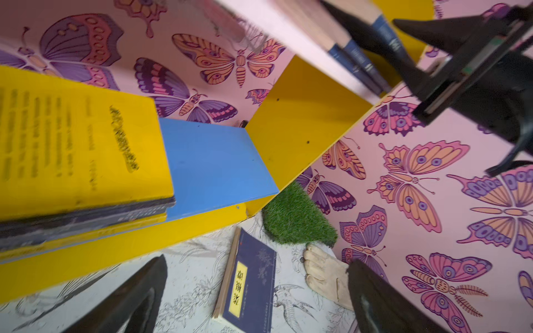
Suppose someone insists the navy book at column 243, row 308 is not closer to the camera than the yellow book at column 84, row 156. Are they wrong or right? right
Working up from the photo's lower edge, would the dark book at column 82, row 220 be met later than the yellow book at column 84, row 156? no
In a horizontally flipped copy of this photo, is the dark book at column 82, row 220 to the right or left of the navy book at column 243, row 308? right
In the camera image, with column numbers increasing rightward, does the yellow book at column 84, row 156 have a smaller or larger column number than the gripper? smaller
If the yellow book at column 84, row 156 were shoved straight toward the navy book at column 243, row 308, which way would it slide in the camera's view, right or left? right
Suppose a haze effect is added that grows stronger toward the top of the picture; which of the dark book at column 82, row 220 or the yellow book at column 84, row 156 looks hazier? the yellow book
